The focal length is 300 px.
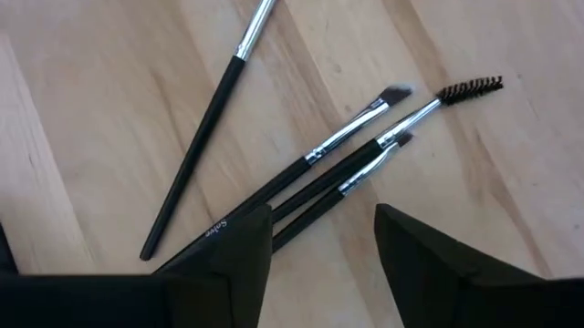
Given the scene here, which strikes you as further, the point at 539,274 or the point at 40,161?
the point at 40,161

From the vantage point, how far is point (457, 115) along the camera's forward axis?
0.12m

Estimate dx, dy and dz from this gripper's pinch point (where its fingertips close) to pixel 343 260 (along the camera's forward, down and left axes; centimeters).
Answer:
(1.2, 2.1, -1.0)

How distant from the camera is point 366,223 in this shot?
0.395 feet

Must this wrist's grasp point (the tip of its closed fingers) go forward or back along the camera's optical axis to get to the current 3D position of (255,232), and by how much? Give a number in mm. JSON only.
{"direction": "back", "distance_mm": 30}

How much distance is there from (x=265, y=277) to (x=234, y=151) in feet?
0.20

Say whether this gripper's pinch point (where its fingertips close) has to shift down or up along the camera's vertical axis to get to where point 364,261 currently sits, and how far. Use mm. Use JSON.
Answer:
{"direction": "down", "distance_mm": 21}

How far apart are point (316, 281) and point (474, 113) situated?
9.3 cm

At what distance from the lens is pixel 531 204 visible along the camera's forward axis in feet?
0.36

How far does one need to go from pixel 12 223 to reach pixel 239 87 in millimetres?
138

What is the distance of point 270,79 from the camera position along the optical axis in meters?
0.13

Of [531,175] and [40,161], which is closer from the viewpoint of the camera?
[531,175]

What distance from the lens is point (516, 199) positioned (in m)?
0.11

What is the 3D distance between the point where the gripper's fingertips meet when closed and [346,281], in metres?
0.03

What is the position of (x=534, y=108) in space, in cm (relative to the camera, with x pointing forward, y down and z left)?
(11.2, -2.2, -9.2)

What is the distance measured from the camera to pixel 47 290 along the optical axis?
3.5cm

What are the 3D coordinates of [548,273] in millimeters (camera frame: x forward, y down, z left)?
(109, 40, -95)

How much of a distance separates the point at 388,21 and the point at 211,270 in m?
0.12

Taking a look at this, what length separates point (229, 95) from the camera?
0.13m

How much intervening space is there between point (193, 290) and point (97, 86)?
0.467 feet

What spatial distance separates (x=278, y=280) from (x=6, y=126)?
0.16 m

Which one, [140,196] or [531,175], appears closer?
[531,175]

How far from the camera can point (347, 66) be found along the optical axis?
0.12 meters

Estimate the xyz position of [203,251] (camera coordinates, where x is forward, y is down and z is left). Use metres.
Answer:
(0.069, 0.020, 0.021)

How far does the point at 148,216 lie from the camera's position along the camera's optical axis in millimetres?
137
